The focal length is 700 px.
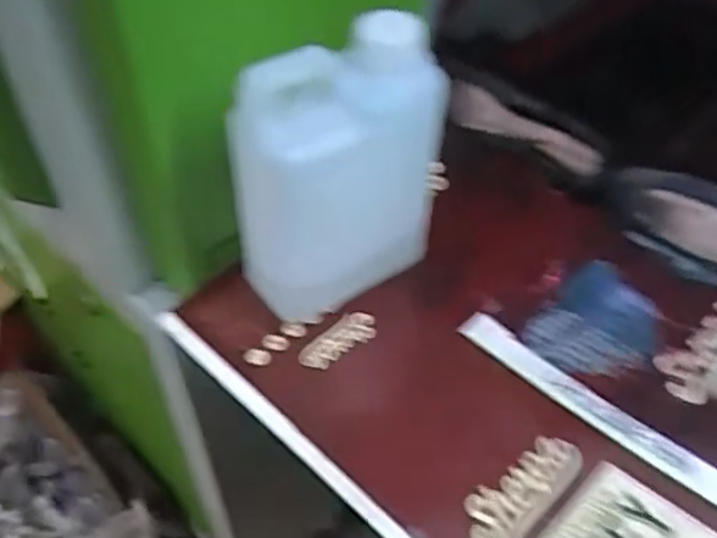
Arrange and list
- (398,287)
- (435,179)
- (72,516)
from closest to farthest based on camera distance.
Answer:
1. (398,287)
2. (435,179)
3. (72,516)

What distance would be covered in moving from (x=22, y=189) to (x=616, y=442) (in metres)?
0.473

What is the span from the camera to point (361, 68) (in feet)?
1.343

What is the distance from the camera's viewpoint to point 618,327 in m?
0.515

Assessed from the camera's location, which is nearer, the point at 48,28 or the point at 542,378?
the point at 48,28

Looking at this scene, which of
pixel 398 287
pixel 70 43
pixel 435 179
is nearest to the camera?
pixel 70 43

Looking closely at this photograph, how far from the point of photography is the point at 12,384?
1.057m

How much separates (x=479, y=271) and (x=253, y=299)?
175 millimetres

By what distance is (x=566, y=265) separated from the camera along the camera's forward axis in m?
0.554

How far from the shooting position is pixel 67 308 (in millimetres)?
862

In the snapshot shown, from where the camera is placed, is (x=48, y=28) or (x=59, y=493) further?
(x=59, y=493)

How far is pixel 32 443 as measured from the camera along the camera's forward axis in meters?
1.164

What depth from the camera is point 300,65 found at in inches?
15.29

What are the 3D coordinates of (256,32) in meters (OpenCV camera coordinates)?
(-0.058, -0.135, 0.393)

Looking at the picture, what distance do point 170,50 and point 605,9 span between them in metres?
0.618

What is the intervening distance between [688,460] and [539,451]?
0.092 meters

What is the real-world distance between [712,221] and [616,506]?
10.44 inches

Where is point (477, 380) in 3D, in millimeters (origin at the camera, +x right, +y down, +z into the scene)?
(88, 82, 520)

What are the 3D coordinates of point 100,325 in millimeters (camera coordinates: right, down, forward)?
(-302, 66, 809)

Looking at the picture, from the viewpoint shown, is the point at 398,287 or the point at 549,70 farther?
the point at 549,70

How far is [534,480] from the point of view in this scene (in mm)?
428

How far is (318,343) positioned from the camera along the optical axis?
497 mm

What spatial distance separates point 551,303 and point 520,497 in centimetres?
17.0
